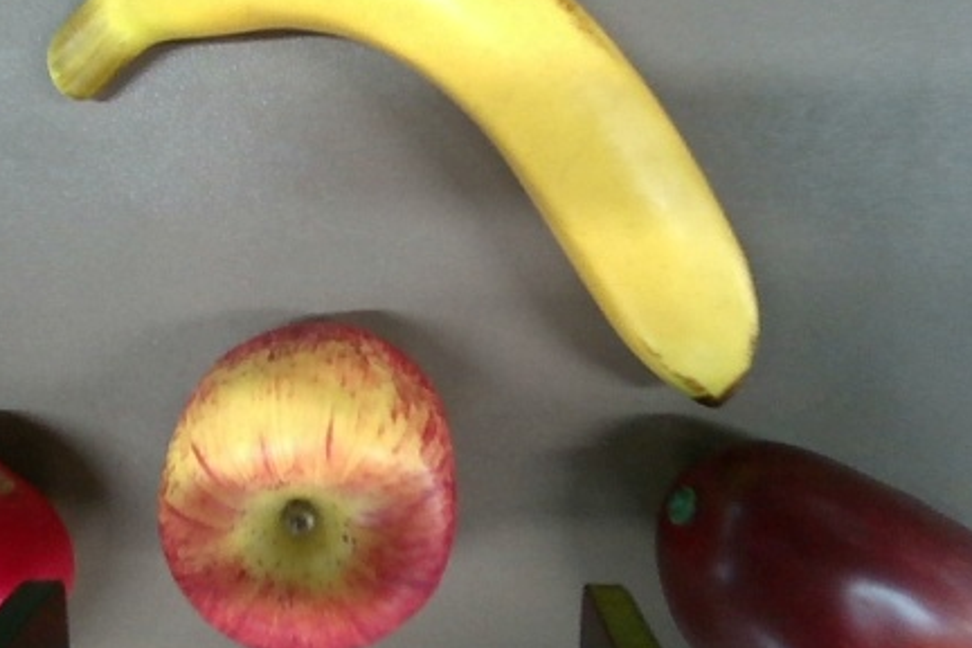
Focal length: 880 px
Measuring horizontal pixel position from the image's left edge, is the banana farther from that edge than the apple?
yes
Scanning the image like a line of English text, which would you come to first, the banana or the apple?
the apple
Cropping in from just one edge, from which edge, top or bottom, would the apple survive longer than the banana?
top
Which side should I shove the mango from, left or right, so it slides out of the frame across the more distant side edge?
right
